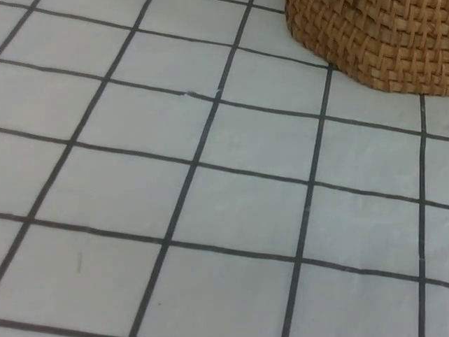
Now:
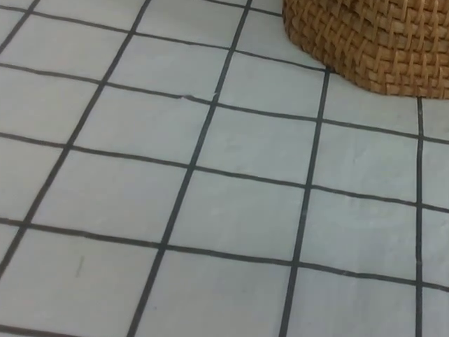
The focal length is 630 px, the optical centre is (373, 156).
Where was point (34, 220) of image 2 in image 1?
[38, 216]
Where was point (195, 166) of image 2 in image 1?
[198, 162]
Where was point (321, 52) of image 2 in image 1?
[323, 49]
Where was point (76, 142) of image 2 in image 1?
[80, 138]
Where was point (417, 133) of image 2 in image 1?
[420, 130]
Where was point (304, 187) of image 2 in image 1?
[307, 183]
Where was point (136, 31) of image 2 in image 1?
[139, 28]
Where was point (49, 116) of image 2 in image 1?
[52, 112]
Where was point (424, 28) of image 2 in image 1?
[427, 25]
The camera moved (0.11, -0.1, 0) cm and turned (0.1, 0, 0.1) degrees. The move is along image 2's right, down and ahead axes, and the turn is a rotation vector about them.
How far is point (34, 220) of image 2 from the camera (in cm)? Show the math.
Match in image 1: (38, 216)
Lens distortion: small
Corrected for the turn = (38, 216) rotated by (-0.1, 0, -0.1) degrees = (38, 218)
Disparity in x = 38 - 34 = 4 px, too small to triangulate
Estimated depth ≈ 22.0 cm
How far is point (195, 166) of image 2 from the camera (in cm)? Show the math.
Match in image 1: (198, 162)
Lens distortion: small
Corrected for the turn = (198, 162) rotated by (-0.1, 0, -0.1) degrees = (198, 163)
Disparity in x = 198 - 195 = 3 px, too small to triangulate
Estimated depth ≈ 25.1 cm
